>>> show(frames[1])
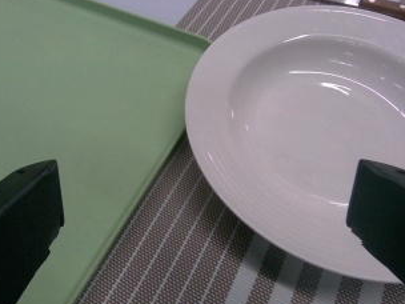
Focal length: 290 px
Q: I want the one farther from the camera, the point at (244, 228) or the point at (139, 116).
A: point at (139, 116)
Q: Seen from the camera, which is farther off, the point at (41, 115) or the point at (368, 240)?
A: point at (41, 115)
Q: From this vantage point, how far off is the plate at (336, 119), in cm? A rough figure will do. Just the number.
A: 23
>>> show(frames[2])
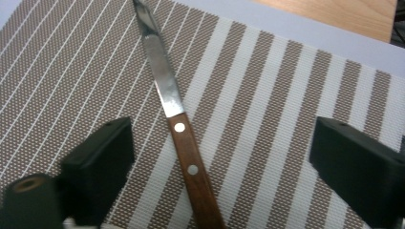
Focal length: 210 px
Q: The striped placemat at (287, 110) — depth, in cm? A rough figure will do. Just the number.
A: 15
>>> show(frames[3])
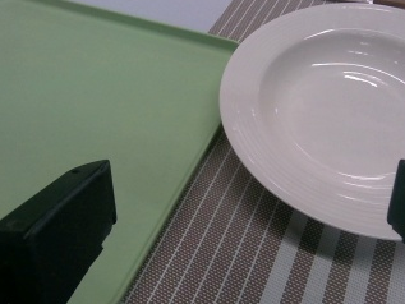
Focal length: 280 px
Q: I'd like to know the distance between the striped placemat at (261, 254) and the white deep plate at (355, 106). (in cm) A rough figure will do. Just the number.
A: 14
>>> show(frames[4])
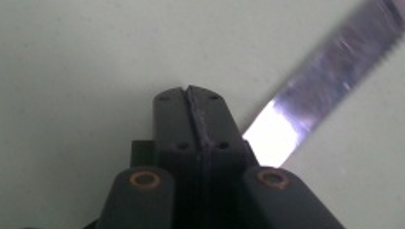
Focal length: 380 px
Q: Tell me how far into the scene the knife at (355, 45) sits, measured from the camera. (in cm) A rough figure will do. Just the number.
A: 12
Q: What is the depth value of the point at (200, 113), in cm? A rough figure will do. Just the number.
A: 9
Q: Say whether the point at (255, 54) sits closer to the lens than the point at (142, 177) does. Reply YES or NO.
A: NO
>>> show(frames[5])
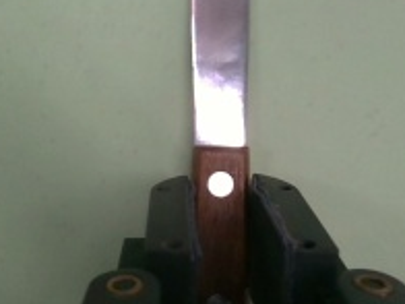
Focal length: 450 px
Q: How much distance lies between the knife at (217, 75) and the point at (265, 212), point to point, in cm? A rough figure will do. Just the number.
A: 4
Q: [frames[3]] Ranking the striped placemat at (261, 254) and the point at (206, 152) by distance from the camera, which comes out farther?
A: point at (206, 152)
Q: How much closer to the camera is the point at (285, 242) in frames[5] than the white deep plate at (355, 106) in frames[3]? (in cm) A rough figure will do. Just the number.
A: 15
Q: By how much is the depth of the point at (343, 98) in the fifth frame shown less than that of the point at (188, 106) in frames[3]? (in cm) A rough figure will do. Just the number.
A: 14
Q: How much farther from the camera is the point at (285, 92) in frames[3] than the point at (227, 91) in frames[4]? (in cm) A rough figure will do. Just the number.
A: 12
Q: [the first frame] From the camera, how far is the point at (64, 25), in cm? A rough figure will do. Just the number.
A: 29
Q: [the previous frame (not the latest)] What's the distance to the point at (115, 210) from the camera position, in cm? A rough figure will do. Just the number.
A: 6
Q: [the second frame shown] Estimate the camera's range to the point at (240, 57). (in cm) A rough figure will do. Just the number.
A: 16
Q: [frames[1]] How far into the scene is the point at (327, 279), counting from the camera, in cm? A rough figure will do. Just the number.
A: 19
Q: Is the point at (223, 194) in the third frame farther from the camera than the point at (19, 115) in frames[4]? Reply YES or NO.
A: YES
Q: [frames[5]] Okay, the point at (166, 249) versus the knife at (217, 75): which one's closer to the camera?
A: point at (166, 249)
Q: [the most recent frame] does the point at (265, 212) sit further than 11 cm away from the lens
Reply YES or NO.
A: NO
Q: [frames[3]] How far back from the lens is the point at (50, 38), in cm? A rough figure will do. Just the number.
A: 33
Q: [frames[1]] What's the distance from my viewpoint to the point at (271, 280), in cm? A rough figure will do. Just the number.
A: 18
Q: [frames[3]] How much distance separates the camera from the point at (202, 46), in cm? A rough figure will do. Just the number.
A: 29
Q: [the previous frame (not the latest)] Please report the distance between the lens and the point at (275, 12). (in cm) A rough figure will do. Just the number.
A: 12
